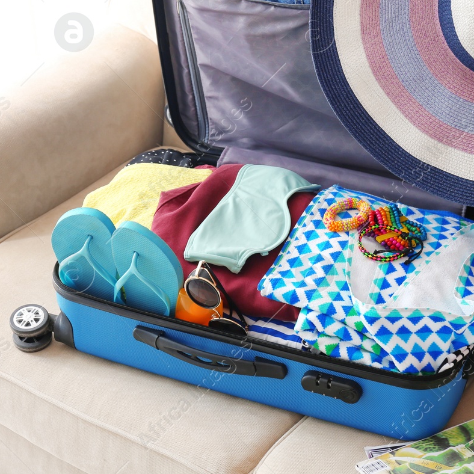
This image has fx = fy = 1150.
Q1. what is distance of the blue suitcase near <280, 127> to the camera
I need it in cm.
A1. 163.2

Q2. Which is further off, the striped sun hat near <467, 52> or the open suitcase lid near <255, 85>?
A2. open suitcase lid

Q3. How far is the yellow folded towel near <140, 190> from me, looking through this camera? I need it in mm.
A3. 1575

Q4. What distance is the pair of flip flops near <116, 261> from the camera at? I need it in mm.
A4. 1392

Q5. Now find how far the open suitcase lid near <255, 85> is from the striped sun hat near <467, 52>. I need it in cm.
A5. 33.2

